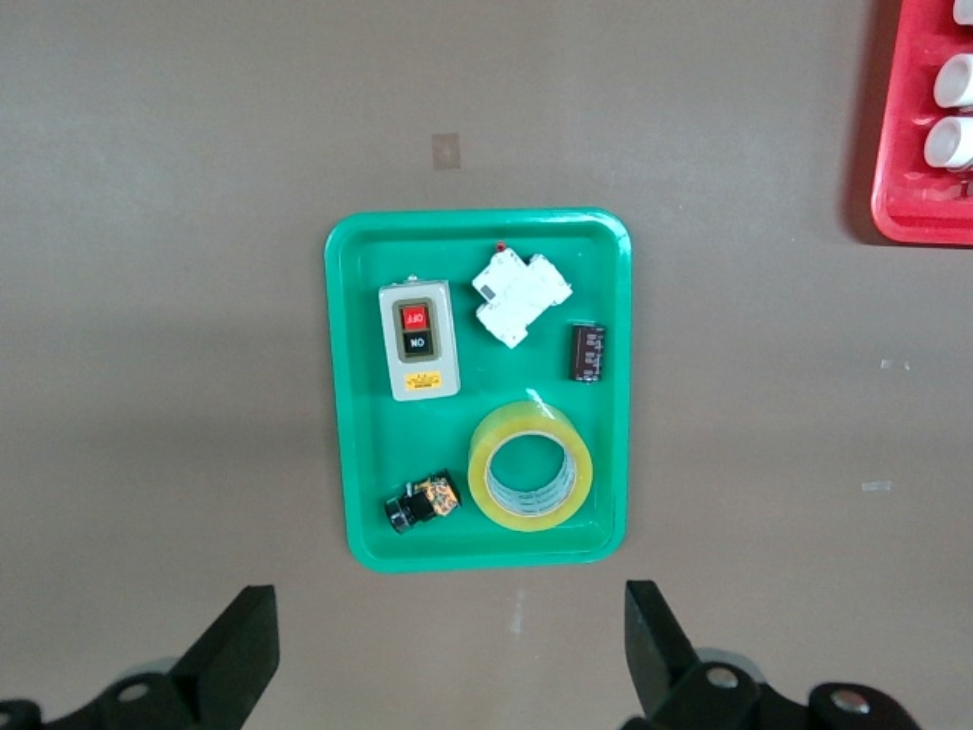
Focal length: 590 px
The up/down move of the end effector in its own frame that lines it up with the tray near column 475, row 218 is 162 millimetres up.
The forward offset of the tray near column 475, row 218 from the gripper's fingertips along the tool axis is 354 millimetres.
